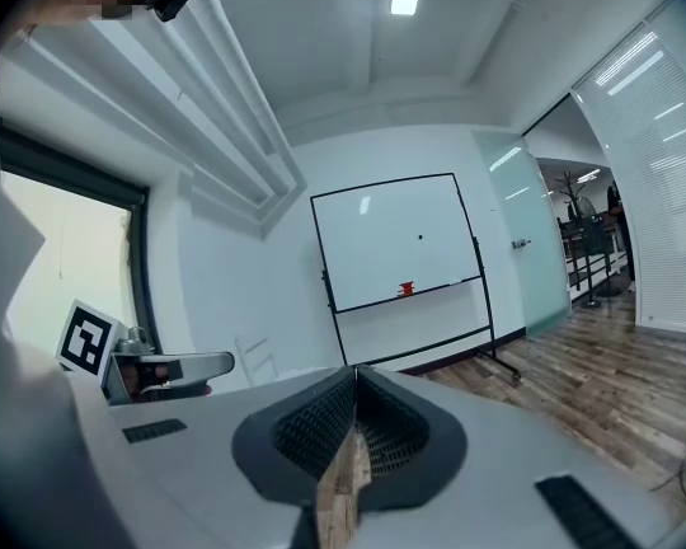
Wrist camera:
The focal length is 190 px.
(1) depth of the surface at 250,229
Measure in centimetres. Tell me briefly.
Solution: Along the camera's viewing axis, the surface at 250,229 is 159 cm out.
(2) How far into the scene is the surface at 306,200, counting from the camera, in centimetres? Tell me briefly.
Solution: The camera sees the surface at 306,200 at a depth of 176 cm.
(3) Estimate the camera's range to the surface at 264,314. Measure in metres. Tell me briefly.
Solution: Seen from the camera, the surface at 264,314 lies at a depth of 1.54 m.
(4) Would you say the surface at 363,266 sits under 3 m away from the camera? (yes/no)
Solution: yes
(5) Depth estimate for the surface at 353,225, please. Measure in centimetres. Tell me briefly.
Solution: Seen from the camera, the surface at 353,225 lies at a depth of 140 cm.
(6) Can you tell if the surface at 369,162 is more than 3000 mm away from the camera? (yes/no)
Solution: no
